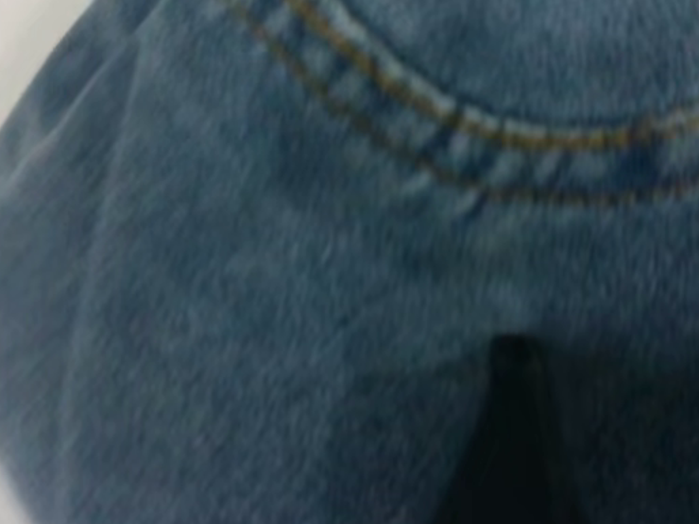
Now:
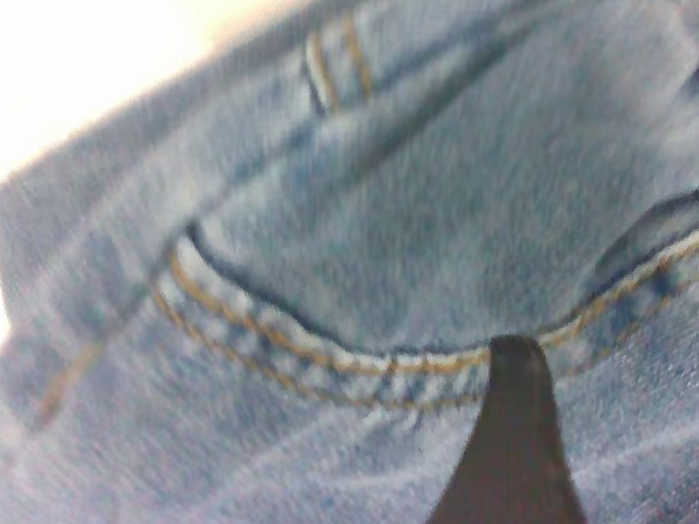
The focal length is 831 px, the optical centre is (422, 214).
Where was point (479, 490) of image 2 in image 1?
on the gripper
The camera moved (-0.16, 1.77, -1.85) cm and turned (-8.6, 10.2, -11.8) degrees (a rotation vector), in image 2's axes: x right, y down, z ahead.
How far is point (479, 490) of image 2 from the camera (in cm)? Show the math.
Match in image 1: it moves with the camera, so can't triangulate
Estimated depth: about 8.6 cm
